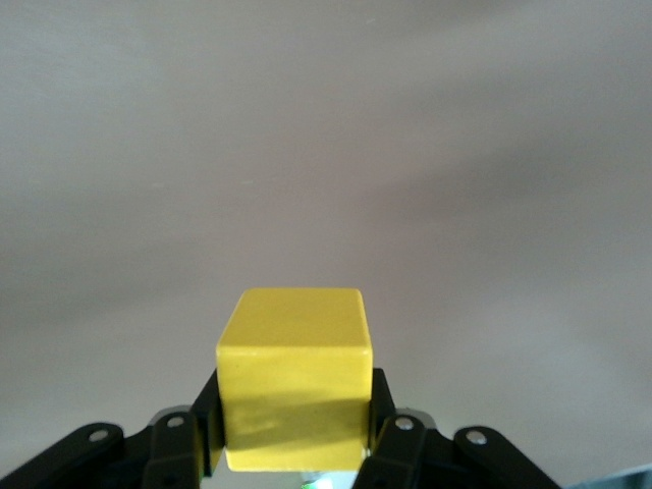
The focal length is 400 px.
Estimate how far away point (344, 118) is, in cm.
42.5
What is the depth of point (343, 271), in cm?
50.9
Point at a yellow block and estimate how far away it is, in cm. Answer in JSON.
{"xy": [295, 362], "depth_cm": 13.7}
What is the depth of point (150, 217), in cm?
45.7
